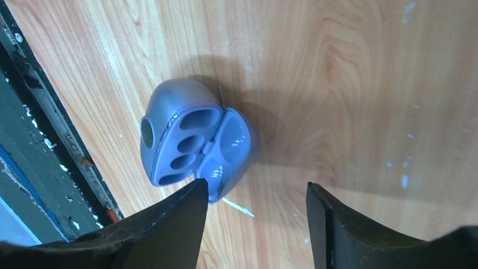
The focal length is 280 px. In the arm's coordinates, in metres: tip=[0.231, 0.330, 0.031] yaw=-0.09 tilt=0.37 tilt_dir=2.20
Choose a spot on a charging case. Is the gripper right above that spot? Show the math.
Charging case: pixel (199, 139)
Spot straight below the gripper: (263, 169)
Gap right in the picture: about -0.028 m
Gap up in the picture: about 0.028 m
Picture right, in the arm's axes = (cos(yaw), sin(yaw)) = (cos(-0.09), sin(-0.09)) = (0.996, -0.090)
Picture up, in the arm's axes = (-sin(yaw), cos(yaw)) = (0.090, 0.996)
Move = gap right * picture right + gap up * picture up = -0.028 * (0.996, -0.090) + 0.028 * (0.090, 0.996) = (-0.025, 0.030) m
Target = tip + move = (0.231, 0.330) + (-0.025, 0.030) = (0.206, 0.360) m
Distance to move = sqrt((-0.025)^2 + 0.030^2) = 0.039 m
Lined up (within 0.02 m)? 0.039 >= 0.02, so no
